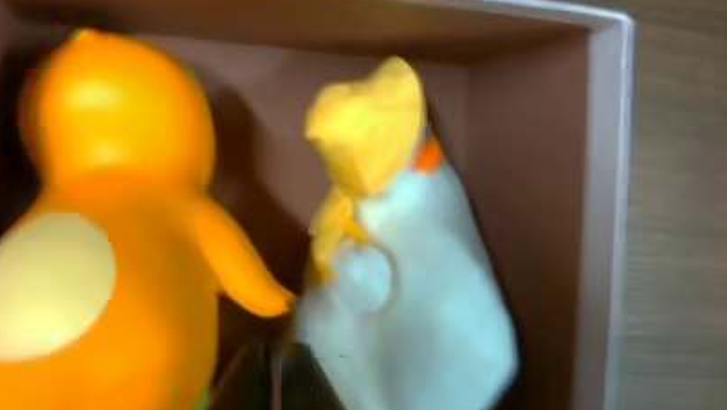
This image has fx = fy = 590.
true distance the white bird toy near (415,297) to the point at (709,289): 21 centimetres
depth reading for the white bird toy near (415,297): 19 centimetres
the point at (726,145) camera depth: 32 centimetres
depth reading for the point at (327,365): 19 centimetres
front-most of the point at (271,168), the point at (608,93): The point at (608,93)
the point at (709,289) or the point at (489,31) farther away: The point at (709,289)
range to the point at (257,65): 24 centimetres
